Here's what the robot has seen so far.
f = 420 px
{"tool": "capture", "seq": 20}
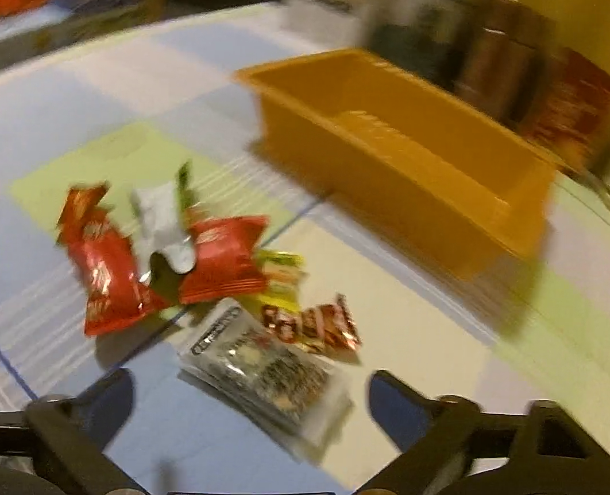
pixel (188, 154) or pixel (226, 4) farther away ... pixel (226, 4)
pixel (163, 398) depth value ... 20.4 cm
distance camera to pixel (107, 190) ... 27.8 cm
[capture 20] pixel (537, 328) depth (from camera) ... 32.6 cm
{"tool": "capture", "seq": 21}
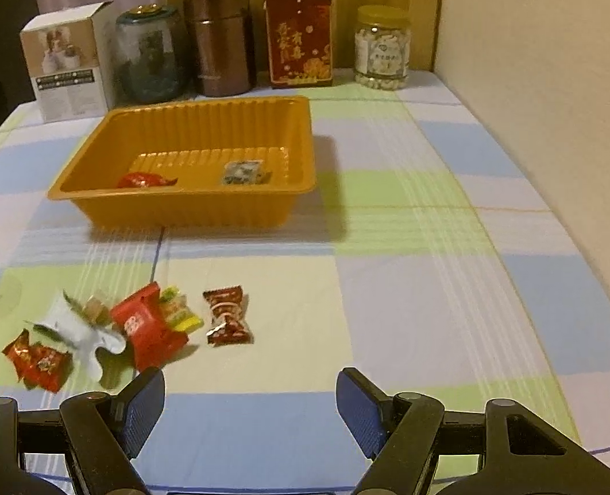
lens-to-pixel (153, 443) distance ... 26.9 cm
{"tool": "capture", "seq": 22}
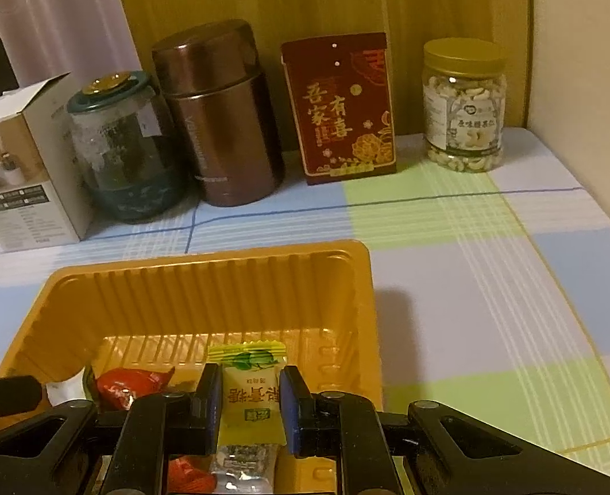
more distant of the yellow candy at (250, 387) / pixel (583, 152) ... pixel (583, 152)
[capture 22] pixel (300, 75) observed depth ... 40.7 cm
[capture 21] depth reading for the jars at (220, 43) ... 63.4 cm
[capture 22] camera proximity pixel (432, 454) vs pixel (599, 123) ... pixel (432, 454)
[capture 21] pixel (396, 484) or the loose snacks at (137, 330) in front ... pixel (396, 484)
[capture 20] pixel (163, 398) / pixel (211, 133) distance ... 26.2 cm
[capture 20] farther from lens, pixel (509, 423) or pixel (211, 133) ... pixel (211, 133)
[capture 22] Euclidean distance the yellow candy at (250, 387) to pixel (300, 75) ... 35.0 cm
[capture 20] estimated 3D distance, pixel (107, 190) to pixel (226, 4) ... 78.8 cm
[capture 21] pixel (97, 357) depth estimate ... 31.5 cm
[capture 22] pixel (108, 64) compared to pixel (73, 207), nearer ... pixel (73, 207)
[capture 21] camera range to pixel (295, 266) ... 40.2 cm
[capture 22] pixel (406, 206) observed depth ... 44.1 cm
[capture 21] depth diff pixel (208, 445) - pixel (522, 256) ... -15.1 cm
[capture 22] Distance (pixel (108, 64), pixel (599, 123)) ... 137.0 cm
